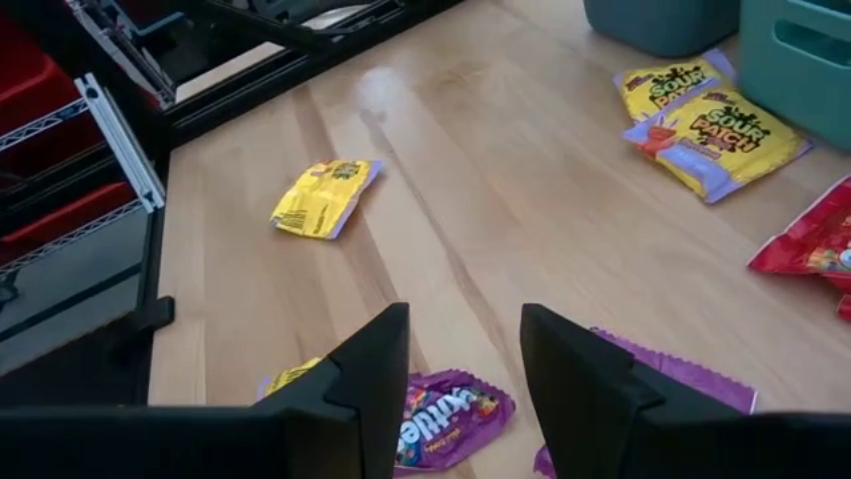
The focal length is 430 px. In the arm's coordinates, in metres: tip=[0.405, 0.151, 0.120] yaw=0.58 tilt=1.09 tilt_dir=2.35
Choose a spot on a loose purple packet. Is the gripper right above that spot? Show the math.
Loose purple packet: at (446, 415)
Where the gripper would land: (547, 445)
Gap right in the image ~ -0.043 m
Gap up in the image ~ 0.014 m
Image right, in the arm's axes = (cos(yaw), sin(yaw)) = (cos(0.58), sin(0.58)) = (0.836, 0.548)
Image up, in the arm's axes = (-sin(yaw), cos(yaw)) = (-0.548, 0.836)
Move = gap right * image right + gap up * image up = -0.043 * (0.836, 0.548) + 0.014 * (-0.548, 0.836) = (-0.044, -0.012) m
Goal = tip + move = (0.405, 0.151) + (-0.044, -0.012) = (0.361, 0.139) m
Distance to move = sqrt((-0.044)**2 + (-0.012)**2) = 0.046 m
Lined up (within 0.02 m)? 0.046 >= 0.02, so no
